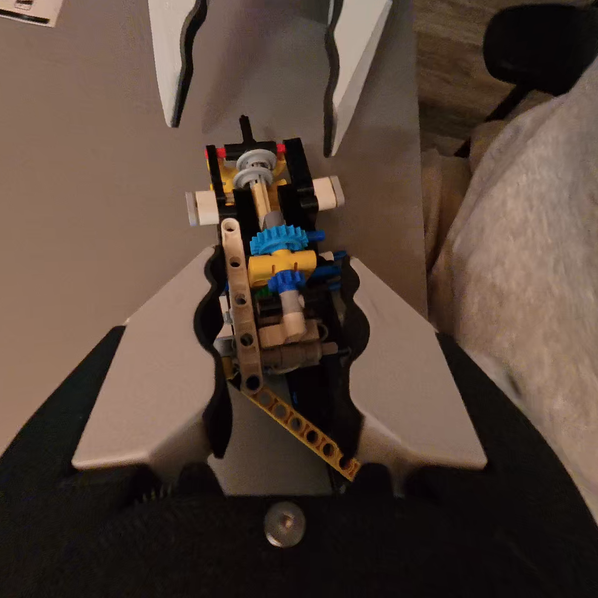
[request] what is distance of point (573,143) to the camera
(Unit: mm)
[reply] 170mm.
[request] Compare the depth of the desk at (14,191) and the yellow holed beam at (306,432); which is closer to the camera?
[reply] The yellow holed beam.
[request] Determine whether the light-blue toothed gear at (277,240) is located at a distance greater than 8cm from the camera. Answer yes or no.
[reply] Yes.
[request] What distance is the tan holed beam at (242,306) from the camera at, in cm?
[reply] 12.9cm.
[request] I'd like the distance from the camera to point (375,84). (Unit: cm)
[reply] 23.4cm.
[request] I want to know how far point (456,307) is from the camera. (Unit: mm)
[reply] 176mm.
